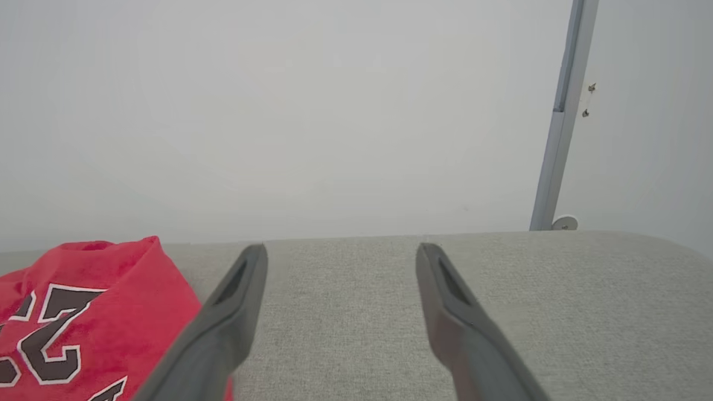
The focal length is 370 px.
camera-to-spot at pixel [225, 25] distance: 0.47 m
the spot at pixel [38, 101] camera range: 0.50 m
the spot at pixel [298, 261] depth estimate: 0.40 m
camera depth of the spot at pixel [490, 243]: 0.42 m
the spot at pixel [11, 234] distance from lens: 0.60 m
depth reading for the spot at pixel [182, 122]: 0.52 m
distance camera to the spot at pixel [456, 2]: 0.47 m
